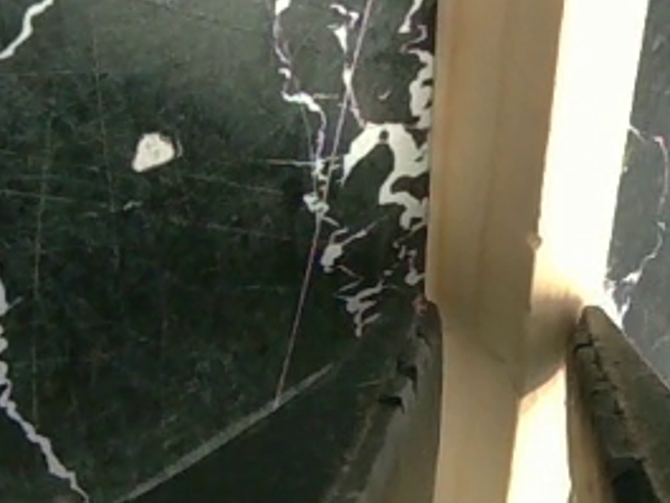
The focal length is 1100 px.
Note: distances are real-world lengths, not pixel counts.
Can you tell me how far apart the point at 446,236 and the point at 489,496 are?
0.045 m

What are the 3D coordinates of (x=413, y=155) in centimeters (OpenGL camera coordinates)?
(1.0, 1.2, -14.0)

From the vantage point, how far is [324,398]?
0.346ft

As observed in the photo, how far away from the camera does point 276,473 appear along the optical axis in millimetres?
88

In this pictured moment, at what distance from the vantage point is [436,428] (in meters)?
0.155

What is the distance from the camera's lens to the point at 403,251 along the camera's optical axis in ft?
0.488

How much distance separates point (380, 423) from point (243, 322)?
0.133ft

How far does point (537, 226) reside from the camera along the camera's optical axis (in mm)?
132

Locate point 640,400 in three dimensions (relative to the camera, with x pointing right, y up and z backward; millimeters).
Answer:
(29, -14, -100)

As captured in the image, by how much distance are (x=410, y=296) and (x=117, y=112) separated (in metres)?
0.058

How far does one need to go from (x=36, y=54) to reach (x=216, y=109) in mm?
21

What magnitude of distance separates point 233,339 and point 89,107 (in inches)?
1.55

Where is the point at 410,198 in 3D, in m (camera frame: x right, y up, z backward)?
(0.010, 0.007, -0.144)

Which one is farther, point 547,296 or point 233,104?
point 547,296

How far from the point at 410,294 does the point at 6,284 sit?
0.059m

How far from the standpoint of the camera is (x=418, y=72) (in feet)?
0.436

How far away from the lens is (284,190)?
0.130 m

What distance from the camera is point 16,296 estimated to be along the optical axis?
0.378 ft

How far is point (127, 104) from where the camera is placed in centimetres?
11.1
